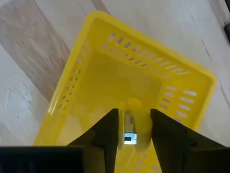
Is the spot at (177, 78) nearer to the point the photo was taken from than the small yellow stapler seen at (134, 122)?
no
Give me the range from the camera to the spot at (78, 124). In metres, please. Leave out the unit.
0.160
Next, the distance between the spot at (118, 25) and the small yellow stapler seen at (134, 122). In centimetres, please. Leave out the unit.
6.2
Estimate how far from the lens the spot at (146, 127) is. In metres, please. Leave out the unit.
0.093
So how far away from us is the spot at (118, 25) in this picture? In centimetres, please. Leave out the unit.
10.1
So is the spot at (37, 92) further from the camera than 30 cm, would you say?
no
